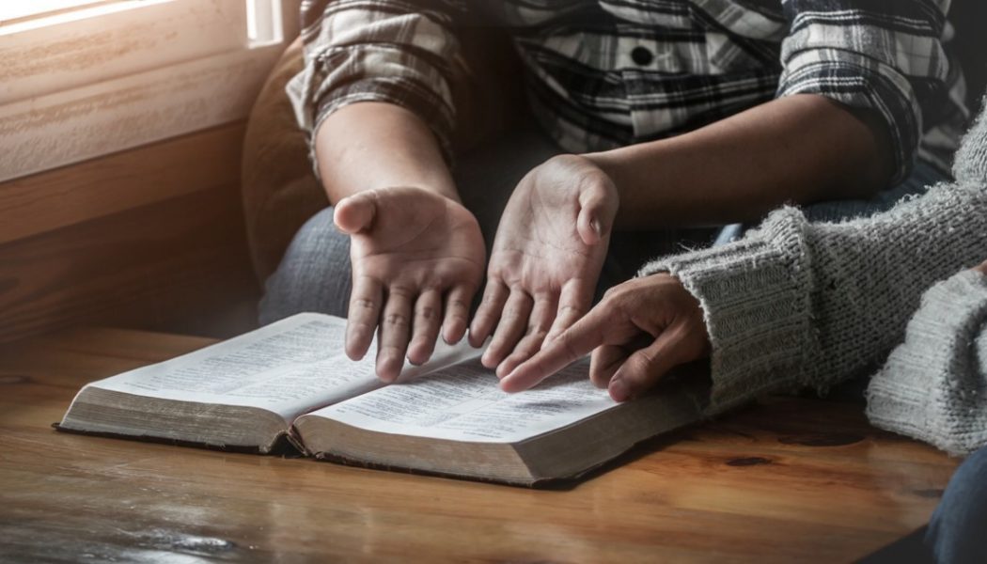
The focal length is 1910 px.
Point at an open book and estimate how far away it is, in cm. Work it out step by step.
Location: (374, 412)
Edge pixels: (83, 392), (690, 422)
Apparent size = √((690 − 83)² + (422 − 392)²) = 608 px
Physical size ≈ 36.2 cm
Distance from the camera = focal length × physical size / apparent size = 1910 × 36.2 / 608 = 113.7 cm
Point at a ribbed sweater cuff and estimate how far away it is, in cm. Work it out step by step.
Location: (751, 307)
Edge pixels: (751, 398), (775, 212)
Apparent size = √((775 − 751)² + (398 − 212)²) = 188 px
Physical size ≈ 11.4 cm
Distance from the camera = focal length × physical size / apparent size = 1910 × 11.4 / 188 = 115.8 cm
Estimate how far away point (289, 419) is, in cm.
111.9
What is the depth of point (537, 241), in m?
1.287
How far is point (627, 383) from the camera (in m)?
1.127
